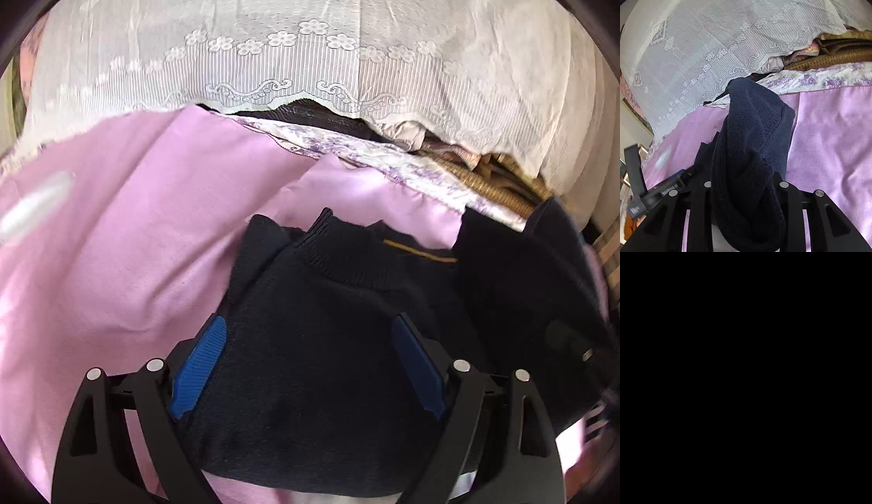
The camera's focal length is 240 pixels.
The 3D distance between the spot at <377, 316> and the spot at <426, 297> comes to 54 millimetres.
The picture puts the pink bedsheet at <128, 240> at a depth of 152 millimetres.
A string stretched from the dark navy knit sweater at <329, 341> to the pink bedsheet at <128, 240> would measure 172 millimetres.
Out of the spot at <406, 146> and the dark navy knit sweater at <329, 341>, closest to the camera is the dark navy knit sweater at <329, 341>.
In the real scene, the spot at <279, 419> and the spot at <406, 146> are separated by 495 millimetres, point to point.
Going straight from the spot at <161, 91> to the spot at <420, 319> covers 610 millimetres.
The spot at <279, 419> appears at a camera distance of 105 millimetres.
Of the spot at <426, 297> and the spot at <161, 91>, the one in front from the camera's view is the spot at <426, 297>.
